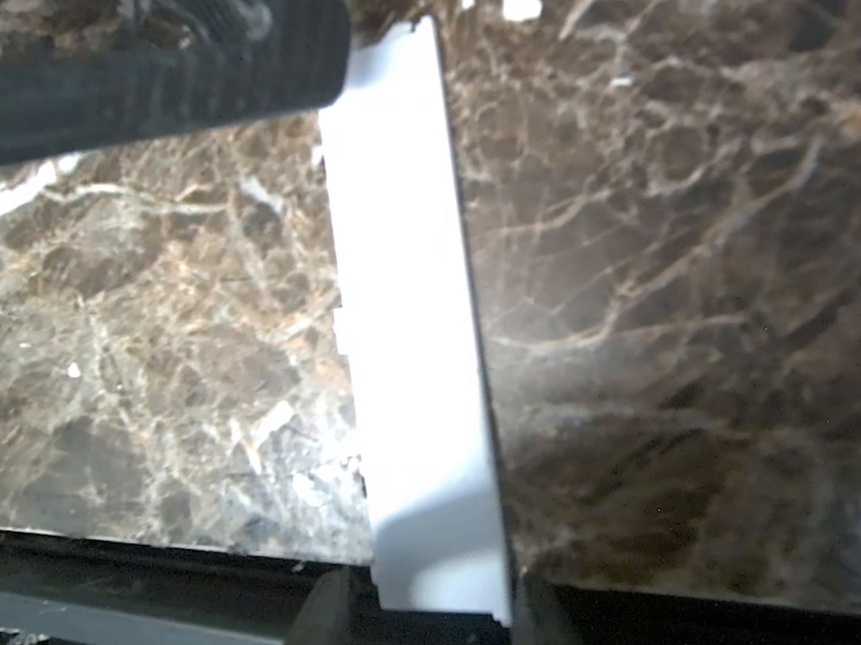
the thin white plastic strip seen at (402, 322) up/down offset (gripper frame): 33 millimetres up
the thin white plastic strip seen at (402, 322) sideways distance from gripper: 6 millimetres to the left
forward distance from the jaw tips along the gripper's axis to the thin white plastic strip seen at (402, 322): 25 millimetres
